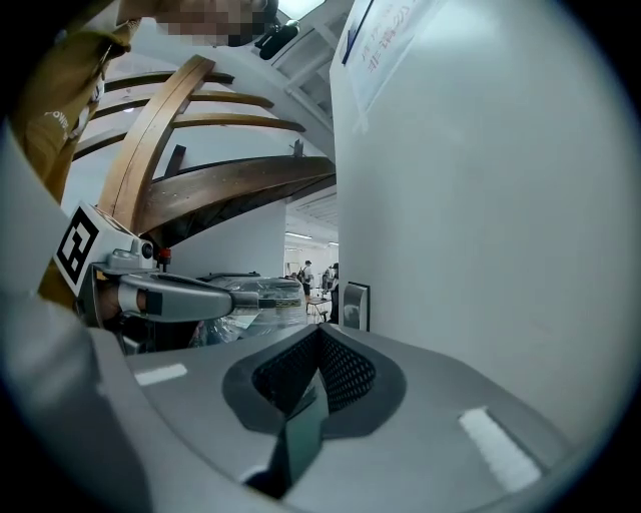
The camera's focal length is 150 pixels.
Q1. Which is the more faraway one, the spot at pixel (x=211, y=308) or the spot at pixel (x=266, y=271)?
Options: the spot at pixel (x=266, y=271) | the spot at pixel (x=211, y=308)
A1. the spot at pixel (x=266, y=271)

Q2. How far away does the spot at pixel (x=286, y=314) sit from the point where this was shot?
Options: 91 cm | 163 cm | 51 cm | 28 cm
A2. 91 cm

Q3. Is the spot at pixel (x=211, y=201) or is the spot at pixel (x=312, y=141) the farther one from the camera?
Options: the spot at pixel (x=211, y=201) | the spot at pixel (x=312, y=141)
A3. the spot at pixel (x=312, y=141)

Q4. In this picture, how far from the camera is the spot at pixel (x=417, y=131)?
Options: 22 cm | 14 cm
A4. 14 cm

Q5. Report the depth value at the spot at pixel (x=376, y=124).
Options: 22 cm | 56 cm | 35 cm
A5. 22 cm

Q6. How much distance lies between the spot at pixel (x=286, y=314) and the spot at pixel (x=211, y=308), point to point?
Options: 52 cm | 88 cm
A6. 88 cm

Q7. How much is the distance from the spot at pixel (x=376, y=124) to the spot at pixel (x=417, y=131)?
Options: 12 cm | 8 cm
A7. 12 cm

